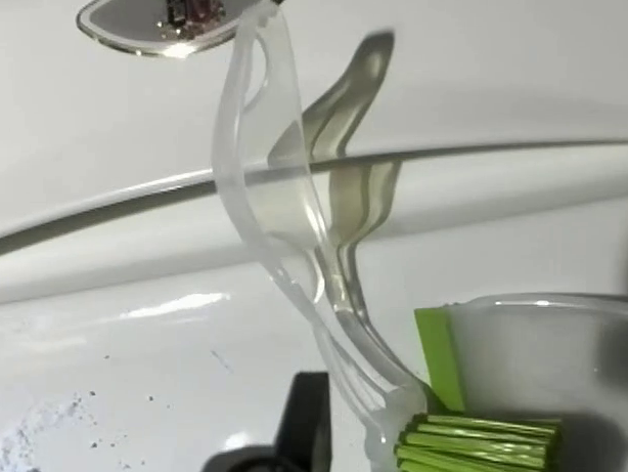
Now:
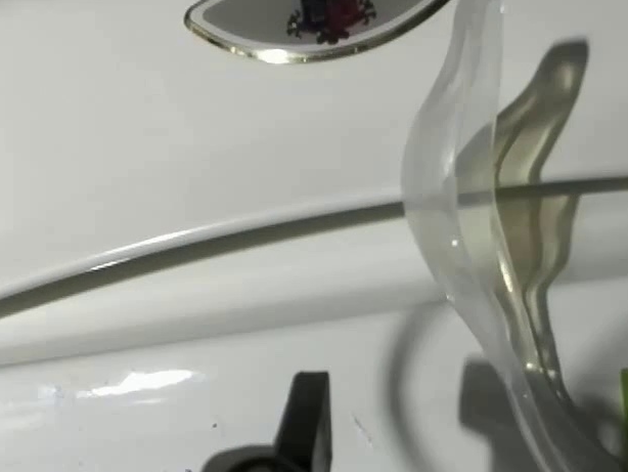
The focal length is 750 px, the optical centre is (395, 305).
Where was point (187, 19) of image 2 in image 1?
[78, 21]
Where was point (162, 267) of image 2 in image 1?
[72, 230]
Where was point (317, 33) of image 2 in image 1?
[178, 30]
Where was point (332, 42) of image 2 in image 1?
[190, 38]
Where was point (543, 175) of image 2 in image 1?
[348, 151]
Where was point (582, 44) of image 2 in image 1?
[389, 35]
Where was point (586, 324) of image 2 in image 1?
[387, 272]
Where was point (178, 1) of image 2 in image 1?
[72, 6]
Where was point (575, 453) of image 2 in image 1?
[383, 376]
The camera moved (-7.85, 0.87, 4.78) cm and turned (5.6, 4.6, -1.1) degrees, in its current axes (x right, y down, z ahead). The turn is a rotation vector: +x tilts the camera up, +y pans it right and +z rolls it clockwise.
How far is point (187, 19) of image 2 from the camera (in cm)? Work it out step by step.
Same point in image 1: (78, 21)
Lens distortion: small
With the camera's turn undone = (78, 21) rotated by (-5.6, -4.6, 1.1) degrees = (21, 87)
Parallax in x = 21 - 187 = -166 px
Pixels from centre = 21 - 395 = -374 px
Depth = (focal length * move right - pixels from centre * move ahead) / parallax = (750 * (-7.85) - (-374) * 4.78) / (-166) = (-5887.5 - (-1787.72)) / (-166) = -4099.78 / (-166) = 24.7 cm
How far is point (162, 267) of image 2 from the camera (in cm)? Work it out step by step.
Same point in image 1: (72, 230)
Lens distortion: small
With the camera's turn undone = (72, 230) rotated by (-5.6, -4.6, 1.1) degrees = (1, 295)
Parallax in x = 1 - 162 = -161 px
Pixels from centre = 1 - 395 = -394 px
Depth = (focal length * move right - pixels from centre * move ahead) / parallax = (750 * (-7.85) - (-394) * 4.78) / (-161) = (-5887.5 - (-1883.32)) / (-161) = -4004.18 / (-161) = 24.9 cm
